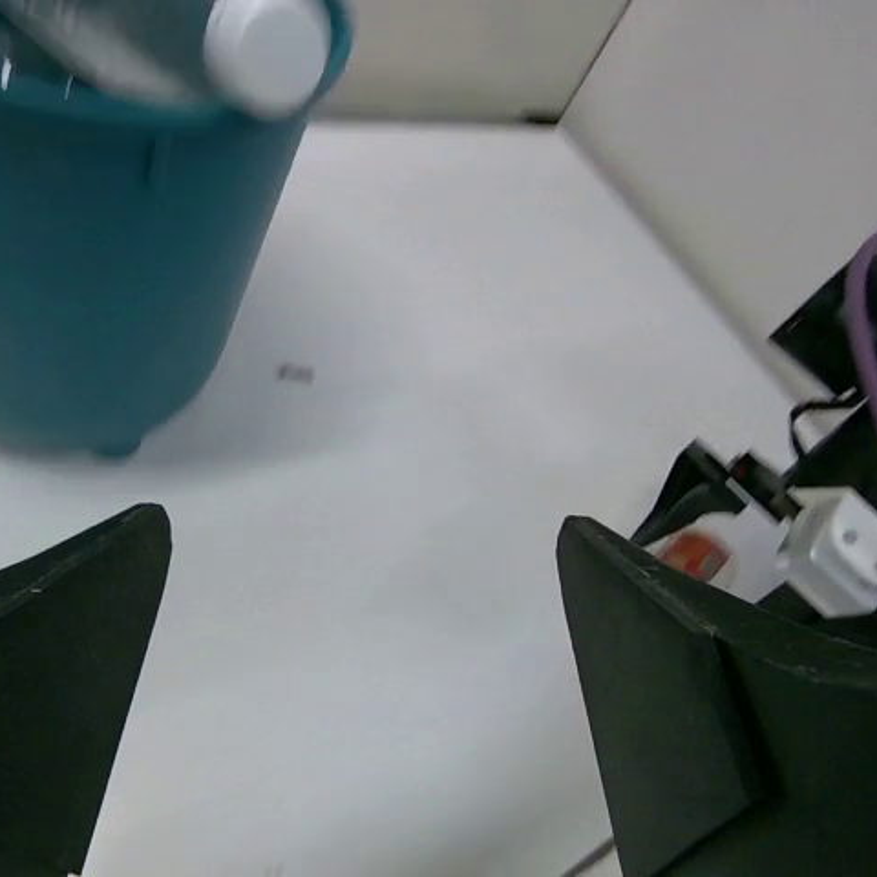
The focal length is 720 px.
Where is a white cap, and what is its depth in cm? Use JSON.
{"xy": [265, 46], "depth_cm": 24.0}
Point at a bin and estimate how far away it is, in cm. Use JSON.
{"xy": [53, 251], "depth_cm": 29.1}
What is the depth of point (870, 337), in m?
0.378
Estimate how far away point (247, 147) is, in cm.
28.0
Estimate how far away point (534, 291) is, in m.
0.731
